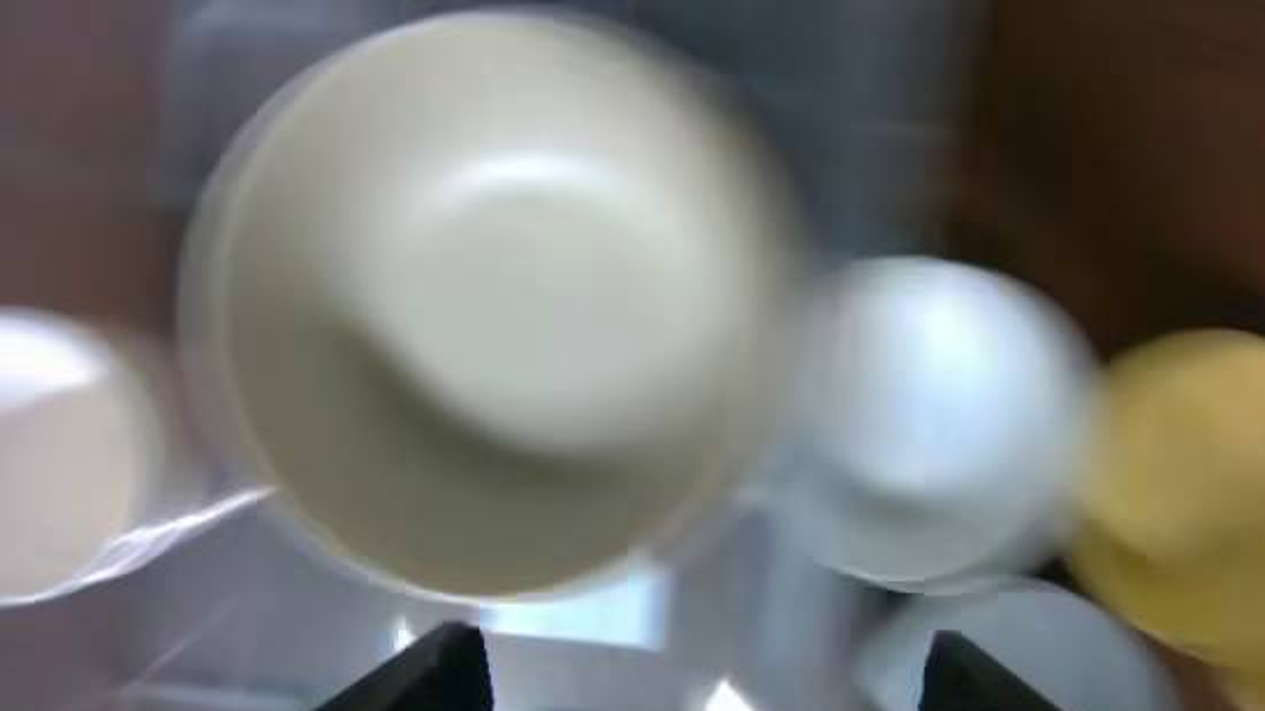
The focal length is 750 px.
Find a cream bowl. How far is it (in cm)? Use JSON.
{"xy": [483, 292], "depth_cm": 28.2}
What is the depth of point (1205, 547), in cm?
31.9
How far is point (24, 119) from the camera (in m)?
0.30
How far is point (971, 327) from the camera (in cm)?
28.5
